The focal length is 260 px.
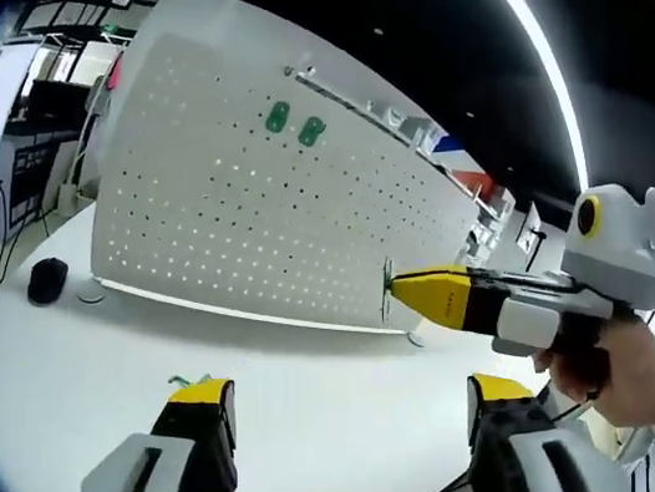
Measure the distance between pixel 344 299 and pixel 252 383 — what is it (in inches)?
9.88

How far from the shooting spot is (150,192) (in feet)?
0.97

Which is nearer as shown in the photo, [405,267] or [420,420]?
[420,420]

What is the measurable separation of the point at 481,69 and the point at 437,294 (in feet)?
9.91

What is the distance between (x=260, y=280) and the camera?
413 millimetres

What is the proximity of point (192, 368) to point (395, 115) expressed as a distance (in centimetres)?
298.4

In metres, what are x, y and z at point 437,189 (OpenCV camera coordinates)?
(0.217, -0.113, 0.484)

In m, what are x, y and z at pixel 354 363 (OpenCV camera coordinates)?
(0.045, 0.205, 0.429)

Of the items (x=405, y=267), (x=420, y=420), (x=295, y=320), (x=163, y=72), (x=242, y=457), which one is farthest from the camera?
(x=405, y=267)

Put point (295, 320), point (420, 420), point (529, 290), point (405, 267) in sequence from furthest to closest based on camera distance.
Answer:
point (405, 267)
point (295, 320)
point (420, 420)
point (529, 290)

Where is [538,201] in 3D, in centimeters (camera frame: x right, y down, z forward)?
(389.0, -89.6, 369.9)

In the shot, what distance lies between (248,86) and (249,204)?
0.17 metres

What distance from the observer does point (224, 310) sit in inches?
15.99

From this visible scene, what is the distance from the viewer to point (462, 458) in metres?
0.25

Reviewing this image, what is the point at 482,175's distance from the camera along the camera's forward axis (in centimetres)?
378.2

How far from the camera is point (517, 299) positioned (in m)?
0.10

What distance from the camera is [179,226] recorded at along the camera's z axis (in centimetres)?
33.2

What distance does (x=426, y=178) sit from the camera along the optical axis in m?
0.46

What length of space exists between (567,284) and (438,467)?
0.976ft

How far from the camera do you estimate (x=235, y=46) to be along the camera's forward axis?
6.551 ft

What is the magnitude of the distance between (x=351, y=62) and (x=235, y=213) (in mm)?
3046

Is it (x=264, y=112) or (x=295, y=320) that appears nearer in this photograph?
(x=264, y=112)

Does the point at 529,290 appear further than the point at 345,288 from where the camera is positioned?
No
